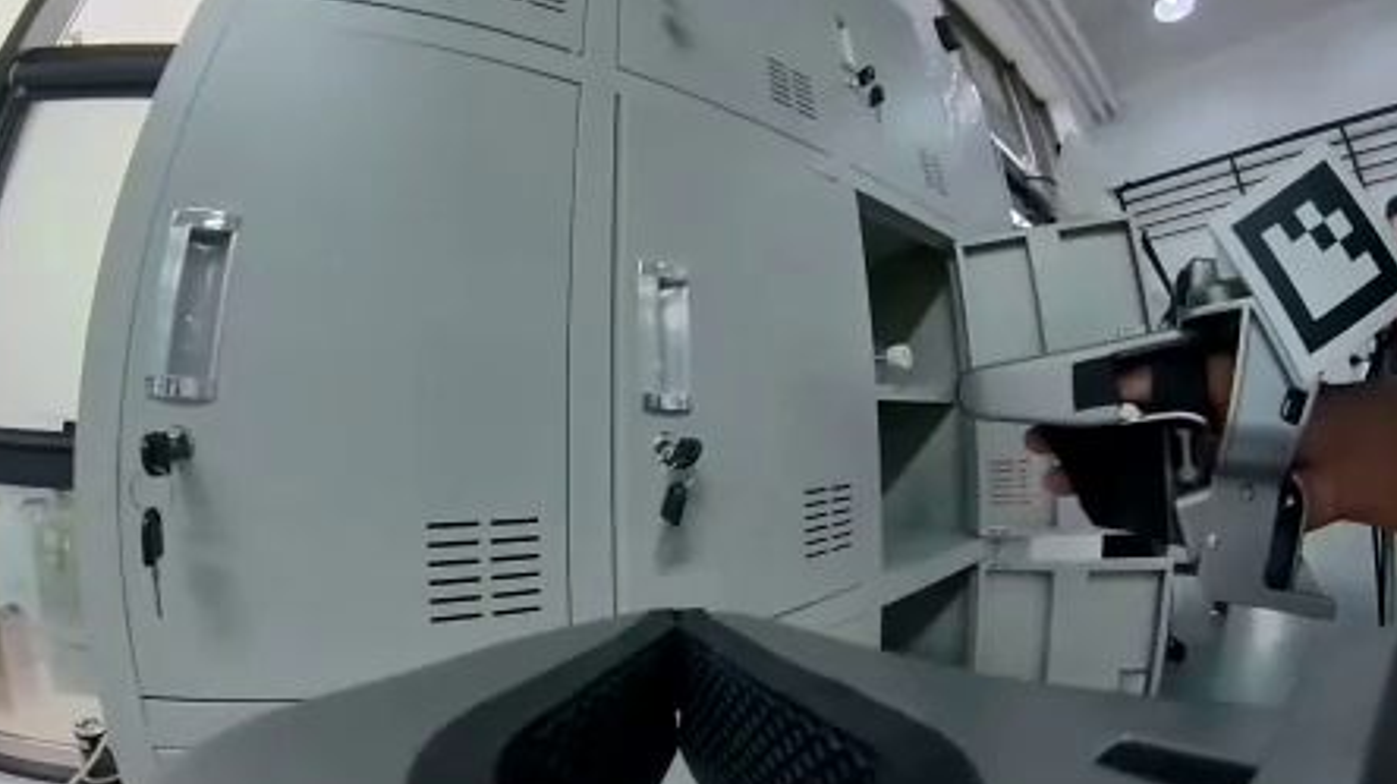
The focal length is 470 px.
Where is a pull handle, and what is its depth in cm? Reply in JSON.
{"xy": [662, 281], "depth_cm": 34.5}
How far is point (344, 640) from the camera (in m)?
0.213
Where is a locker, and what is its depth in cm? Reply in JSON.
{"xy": [740, 244], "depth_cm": 38.9}
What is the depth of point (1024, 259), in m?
0.568
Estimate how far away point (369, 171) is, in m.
0.249
